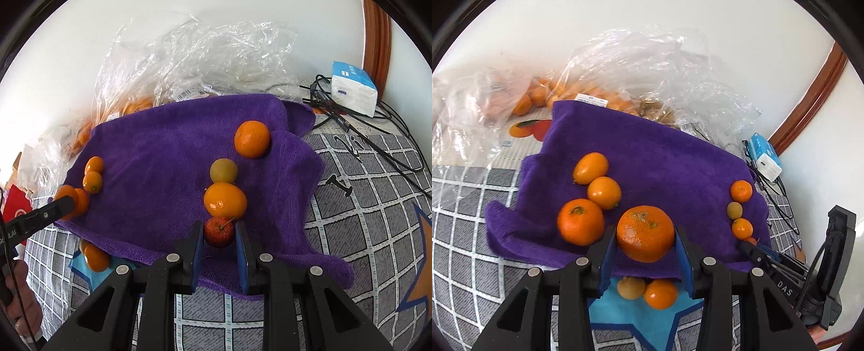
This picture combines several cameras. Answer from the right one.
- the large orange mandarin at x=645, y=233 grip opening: 3.7 cm
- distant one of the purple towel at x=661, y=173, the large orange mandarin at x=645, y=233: the purple towel
